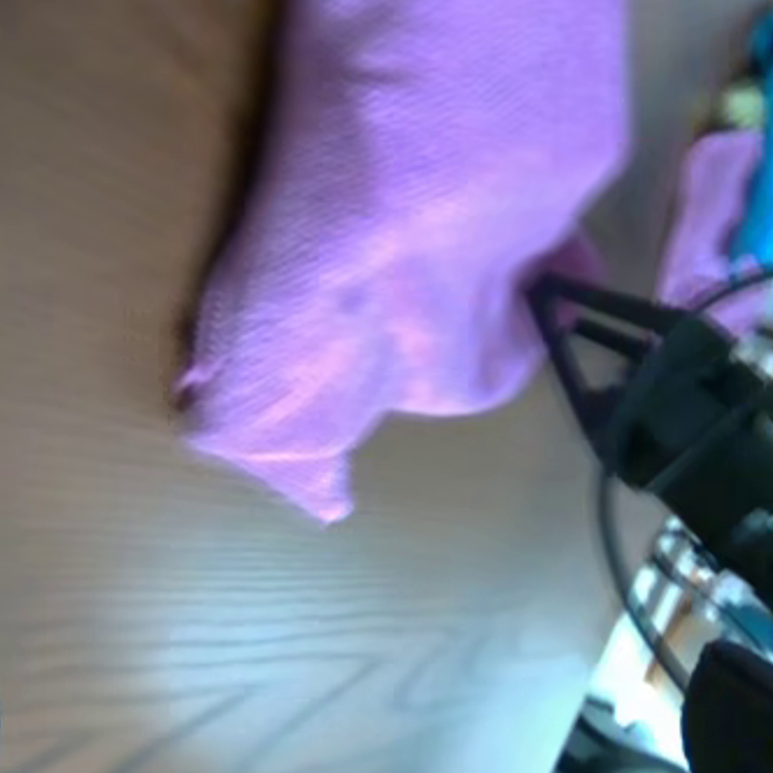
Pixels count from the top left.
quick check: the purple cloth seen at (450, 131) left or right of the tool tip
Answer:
Right.
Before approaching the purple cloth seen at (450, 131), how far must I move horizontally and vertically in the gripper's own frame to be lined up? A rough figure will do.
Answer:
4 cm right and 5 cm up.
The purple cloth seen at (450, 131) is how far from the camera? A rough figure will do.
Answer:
21 cm.
